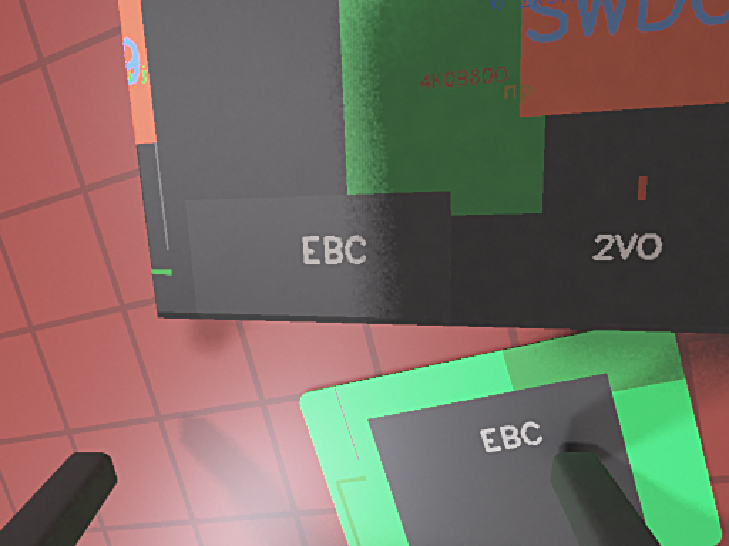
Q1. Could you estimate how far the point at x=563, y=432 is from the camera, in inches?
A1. 4.0 in.

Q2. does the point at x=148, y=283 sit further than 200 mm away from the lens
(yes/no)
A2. No.

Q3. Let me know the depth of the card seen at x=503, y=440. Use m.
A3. 0.105 m.

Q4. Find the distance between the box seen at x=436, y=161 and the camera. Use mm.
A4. 33 mm.

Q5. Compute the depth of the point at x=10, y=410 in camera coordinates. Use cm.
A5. 13.8 cm.

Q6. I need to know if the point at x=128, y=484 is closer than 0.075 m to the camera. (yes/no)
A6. No.

